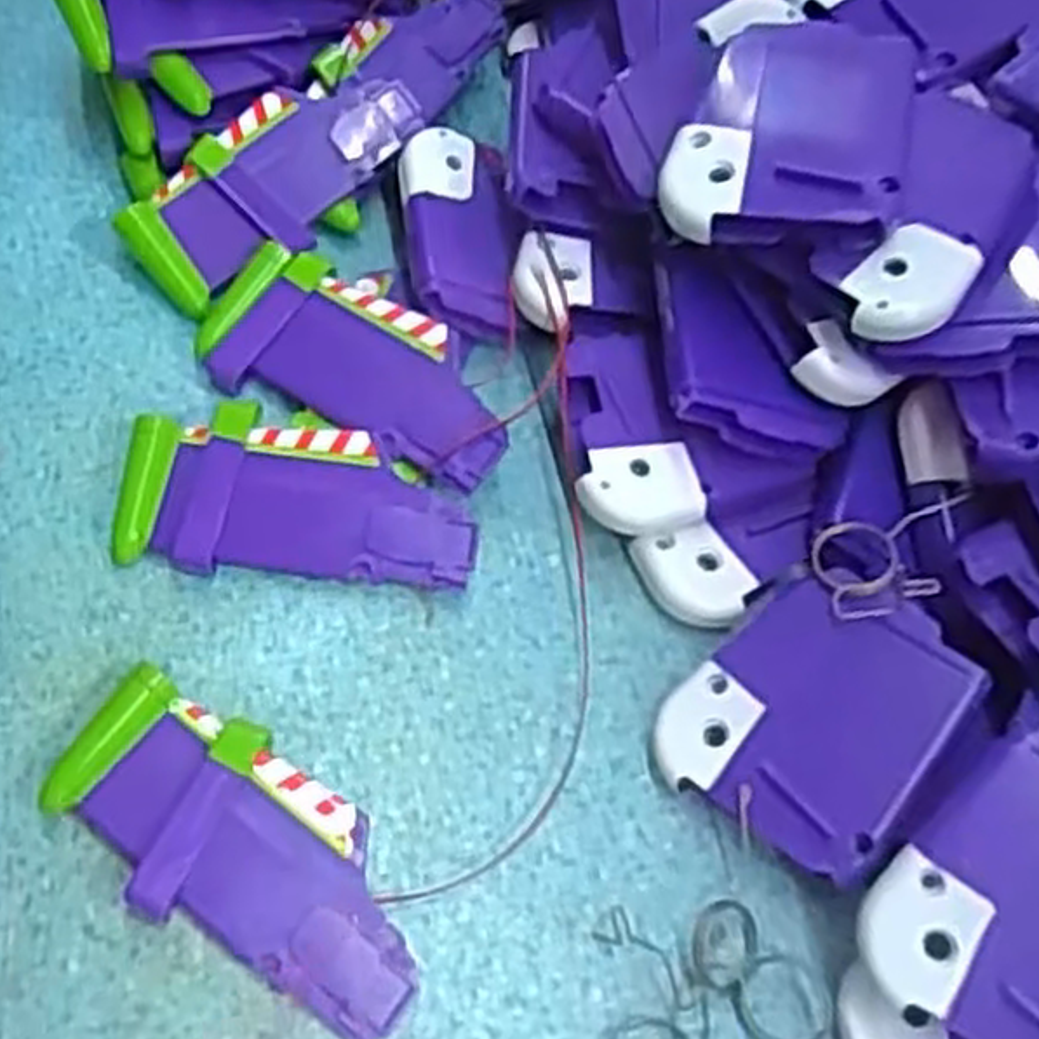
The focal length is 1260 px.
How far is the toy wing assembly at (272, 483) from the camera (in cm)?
31.5
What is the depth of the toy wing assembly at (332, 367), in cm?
33.6
